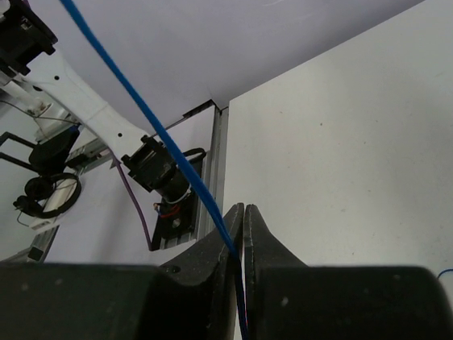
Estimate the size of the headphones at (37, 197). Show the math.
True size ≈ 18.4 cm
Edge pixels: (13, 202), (79, 191)
Size in the image = √((79 − 13)² + (202 − 191)²) = 67 px
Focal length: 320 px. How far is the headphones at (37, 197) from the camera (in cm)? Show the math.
Distance from the camera = focal length × true size / size in the image = 320 × 18.4 / 67 = 87.9 cm
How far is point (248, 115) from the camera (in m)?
0.730
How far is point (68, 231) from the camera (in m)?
0.823
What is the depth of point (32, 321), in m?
0.030
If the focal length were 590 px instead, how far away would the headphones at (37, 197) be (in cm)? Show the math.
Distance from the camera = focal length × true size / size in the image = 590 × 18.4 / 67 = 162.0 cm
